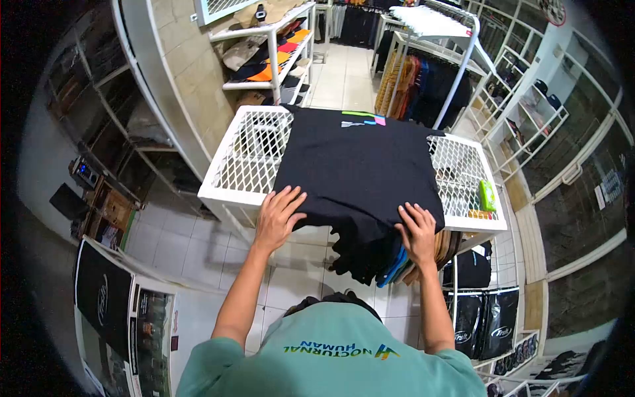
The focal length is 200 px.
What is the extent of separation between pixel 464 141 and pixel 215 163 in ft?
3.02

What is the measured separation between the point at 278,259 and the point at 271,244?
104.6 cm

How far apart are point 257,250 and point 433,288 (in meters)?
0.43

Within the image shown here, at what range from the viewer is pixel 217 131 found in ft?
2.55

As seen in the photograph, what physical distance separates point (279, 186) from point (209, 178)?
21.4cm

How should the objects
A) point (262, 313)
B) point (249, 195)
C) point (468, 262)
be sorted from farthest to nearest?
point (262, 313), point (468, 262), point (249, 195)

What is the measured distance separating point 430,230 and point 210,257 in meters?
1.58

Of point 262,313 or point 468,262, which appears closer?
point 468,262

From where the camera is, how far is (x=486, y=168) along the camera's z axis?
619 millimetres

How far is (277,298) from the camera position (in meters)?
1.28

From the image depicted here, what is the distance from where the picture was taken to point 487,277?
89.2cm

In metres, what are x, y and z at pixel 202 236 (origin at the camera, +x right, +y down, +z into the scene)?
(-1.038, 0.322, 1.414)

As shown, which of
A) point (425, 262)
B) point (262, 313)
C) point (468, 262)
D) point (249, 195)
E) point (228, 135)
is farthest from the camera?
point (262, 313)

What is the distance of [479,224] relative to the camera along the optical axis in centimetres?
50.0

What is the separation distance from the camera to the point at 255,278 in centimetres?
40.8

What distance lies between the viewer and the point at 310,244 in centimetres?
147.6

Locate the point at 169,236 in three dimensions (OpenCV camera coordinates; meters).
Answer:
(-1.340, 0.333, 1.298)

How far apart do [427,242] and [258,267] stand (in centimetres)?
40.6

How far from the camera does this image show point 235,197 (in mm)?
491

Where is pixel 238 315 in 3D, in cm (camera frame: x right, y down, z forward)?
(-18.7, 24.4, 33.9)

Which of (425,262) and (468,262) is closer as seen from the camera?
(425,262)

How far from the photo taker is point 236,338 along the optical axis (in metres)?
0.31

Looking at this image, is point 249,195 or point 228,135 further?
point 228,135
